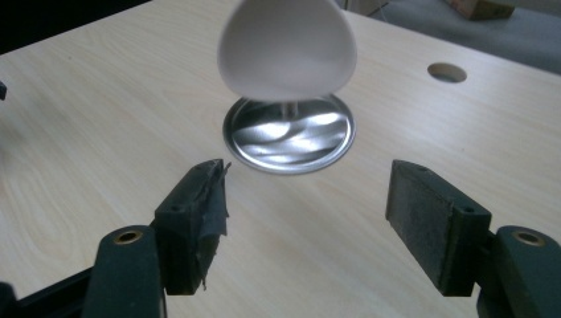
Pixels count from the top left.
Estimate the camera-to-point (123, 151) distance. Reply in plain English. Estimated at 30.6 cm.
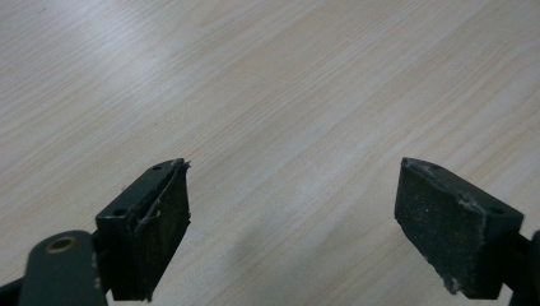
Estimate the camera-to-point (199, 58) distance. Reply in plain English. Estimated at 19.2 cm.
